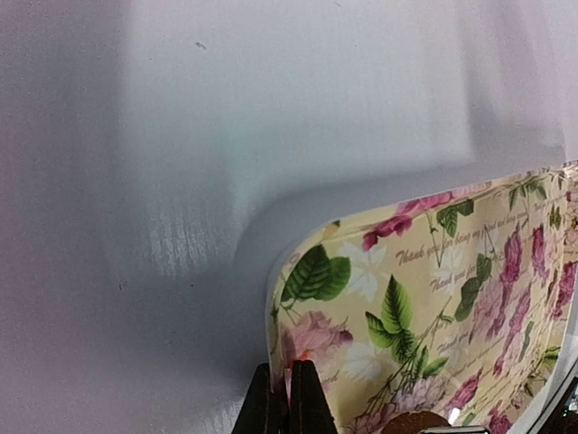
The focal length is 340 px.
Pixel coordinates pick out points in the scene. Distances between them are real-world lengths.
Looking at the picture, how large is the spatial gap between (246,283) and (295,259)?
0.052 ft

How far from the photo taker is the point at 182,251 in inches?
3.26

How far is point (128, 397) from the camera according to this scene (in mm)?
79

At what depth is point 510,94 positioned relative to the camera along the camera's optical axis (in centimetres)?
15.8

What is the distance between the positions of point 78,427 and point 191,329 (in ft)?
0.16

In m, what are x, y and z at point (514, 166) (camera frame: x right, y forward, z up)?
(0.131, 0.164, 0.029)

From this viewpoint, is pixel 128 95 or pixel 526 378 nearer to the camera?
pixel 128 95

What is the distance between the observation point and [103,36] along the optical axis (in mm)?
66

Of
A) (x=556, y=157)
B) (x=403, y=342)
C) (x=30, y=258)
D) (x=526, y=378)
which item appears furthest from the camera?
(x=526, y=378)

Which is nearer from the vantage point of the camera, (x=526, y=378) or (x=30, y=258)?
(x=30, y=258)

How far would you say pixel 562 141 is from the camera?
8.47 inches

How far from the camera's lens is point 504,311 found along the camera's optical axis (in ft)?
0.57

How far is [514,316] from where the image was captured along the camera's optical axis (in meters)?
0.18

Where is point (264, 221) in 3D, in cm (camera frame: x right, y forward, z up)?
(-0.7, 9.3, -0.1)

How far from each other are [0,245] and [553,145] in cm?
31.7

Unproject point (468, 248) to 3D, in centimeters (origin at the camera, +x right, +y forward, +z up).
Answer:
(8.3, 14.1, -1.5)

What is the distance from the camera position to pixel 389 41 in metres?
0.11

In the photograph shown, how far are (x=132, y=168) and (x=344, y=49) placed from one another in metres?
0.07

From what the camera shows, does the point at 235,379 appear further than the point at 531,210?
No

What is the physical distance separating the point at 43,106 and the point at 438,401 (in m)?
0.20

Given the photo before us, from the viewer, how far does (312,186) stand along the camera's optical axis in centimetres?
9.9

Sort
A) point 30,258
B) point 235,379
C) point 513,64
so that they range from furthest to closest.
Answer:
1. point 513,64
2. point 235,379
3. point 30,258

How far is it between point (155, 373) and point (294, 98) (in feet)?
0.29
